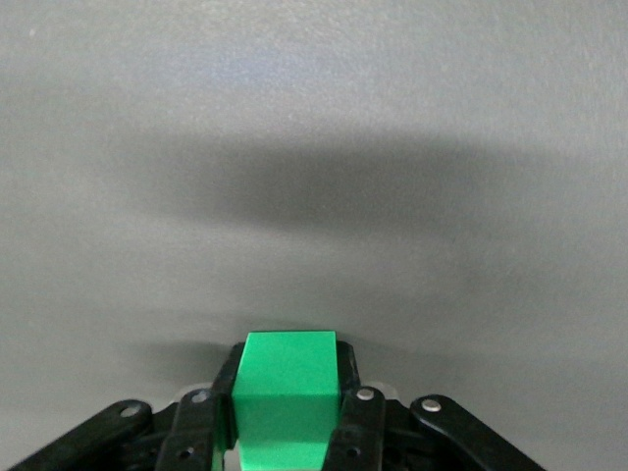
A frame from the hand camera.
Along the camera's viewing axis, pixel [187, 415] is 0.11 metres out.
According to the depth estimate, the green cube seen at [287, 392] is 0.12 metres from the camera.
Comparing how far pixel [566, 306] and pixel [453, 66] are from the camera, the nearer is pixel [453, 66].
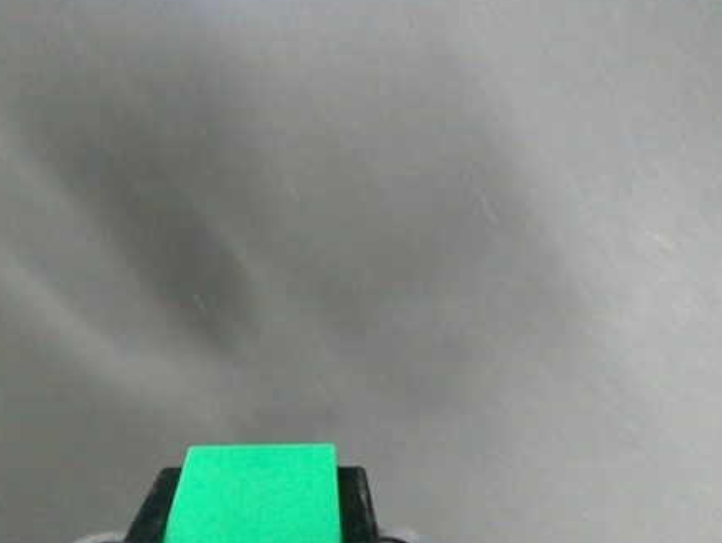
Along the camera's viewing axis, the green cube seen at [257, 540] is 0.12 metres out.
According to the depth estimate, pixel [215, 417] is 0.21 metres from the camera.
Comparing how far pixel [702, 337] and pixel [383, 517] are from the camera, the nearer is pixel [702, 337].
